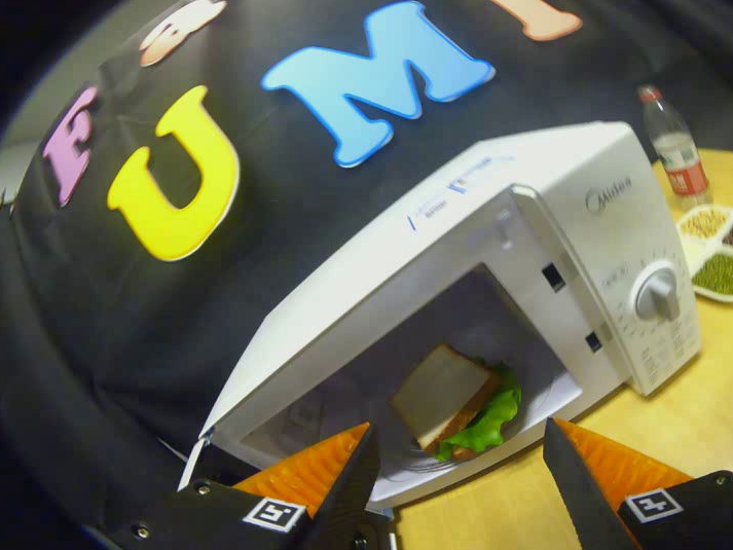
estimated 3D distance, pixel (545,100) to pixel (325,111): 0.410 m
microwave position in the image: (513,214)
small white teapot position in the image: no small white teapot in view
